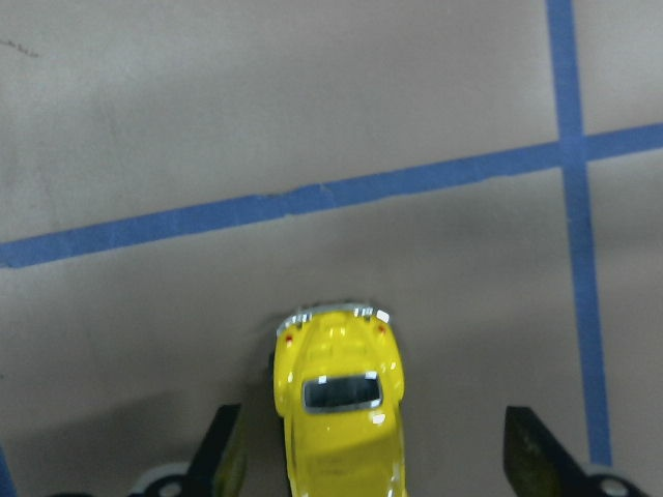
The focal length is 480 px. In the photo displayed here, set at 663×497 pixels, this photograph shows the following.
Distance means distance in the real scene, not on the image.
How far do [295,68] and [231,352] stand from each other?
108mm

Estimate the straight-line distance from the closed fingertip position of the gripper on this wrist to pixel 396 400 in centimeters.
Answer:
1.2

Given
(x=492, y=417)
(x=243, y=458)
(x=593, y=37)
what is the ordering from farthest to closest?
(x=492, y=417), (x=593, y=37), (x=243, y=458)

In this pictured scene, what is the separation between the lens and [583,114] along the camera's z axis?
180 mm

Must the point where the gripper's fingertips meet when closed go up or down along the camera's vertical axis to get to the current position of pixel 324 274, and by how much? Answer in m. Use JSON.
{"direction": "up", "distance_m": 0.048}

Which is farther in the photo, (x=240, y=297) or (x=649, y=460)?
(x=649, y=460)

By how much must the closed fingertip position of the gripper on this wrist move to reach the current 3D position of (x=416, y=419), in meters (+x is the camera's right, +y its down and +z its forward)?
(0.021, 0.011, 0.034)

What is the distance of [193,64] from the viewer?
167 mm

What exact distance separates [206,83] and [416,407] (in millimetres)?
147

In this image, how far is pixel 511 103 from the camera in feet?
0.58

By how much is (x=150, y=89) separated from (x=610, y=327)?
19.8 cm

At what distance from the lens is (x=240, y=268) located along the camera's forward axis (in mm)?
180

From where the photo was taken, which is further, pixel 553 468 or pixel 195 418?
pixel 195 418

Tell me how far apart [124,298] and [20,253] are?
0.04 meters

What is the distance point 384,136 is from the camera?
0.18 metres

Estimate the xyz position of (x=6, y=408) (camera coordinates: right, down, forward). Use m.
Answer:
(-0.124, 0.060, 0.181)

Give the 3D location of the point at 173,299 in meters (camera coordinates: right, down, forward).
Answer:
(-0.060, 0.018, 0.180)

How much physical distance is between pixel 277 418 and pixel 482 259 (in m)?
0.10

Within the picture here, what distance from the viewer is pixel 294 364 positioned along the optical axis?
165mm

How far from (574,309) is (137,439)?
0.591ft

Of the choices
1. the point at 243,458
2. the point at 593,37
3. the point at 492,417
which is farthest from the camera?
the point at 492,417

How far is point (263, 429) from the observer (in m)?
0.19

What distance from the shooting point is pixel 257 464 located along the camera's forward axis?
19.3 centimetres

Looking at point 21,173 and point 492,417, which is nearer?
point 21,173

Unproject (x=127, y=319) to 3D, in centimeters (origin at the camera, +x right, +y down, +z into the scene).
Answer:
(-7.7, 2.6, 17.9)

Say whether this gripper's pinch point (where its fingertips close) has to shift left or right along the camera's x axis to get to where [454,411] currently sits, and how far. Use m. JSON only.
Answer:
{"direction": "right", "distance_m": 0.036}

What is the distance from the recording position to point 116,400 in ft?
0.60
